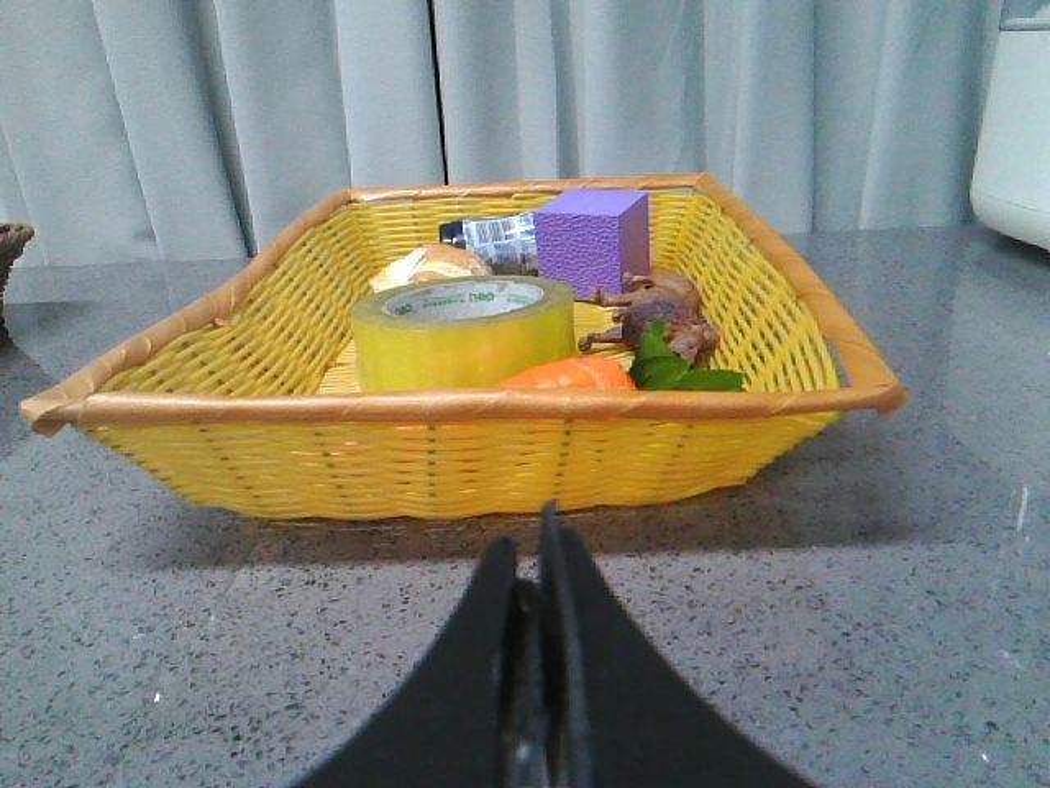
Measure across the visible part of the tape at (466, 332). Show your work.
Real span ≈ 10.4 cm
Edges: (353, 339), (574, 324)
Span in pixels = sqrt((574 - 353)^2 + (339 - 324)^2) = 222 px
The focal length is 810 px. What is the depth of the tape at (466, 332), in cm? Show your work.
Distance = focal length * real span / span in pixels = 810 * 10.4 / 222 = 37.9 cm
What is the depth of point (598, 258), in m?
0.520
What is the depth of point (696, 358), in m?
0.428
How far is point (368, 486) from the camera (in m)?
0.300
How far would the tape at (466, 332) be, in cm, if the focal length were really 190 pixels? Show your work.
Distance = focal length * real span / span in pixels = 190 * 10.4 / 222 = 8.9 cm
